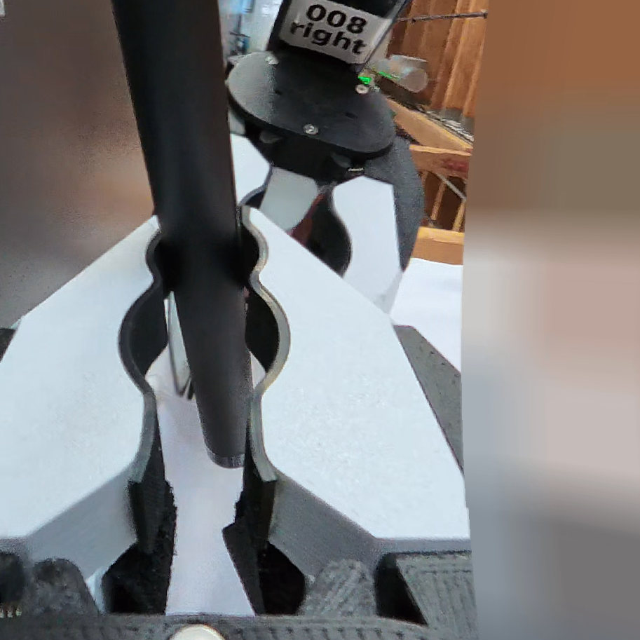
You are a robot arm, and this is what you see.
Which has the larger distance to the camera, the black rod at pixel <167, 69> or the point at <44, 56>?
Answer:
point at <44, 56>
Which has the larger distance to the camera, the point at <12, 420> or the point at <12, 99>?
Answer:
point at <12, 99>
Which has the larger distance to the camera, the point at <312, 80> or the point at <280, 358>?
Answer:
point at <312, 80>
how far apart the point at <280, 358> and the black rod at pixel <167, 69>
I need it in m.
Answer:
0.050
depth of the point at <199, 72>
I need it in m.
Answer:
0.086
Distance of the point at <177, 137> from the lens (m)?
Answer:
0.093
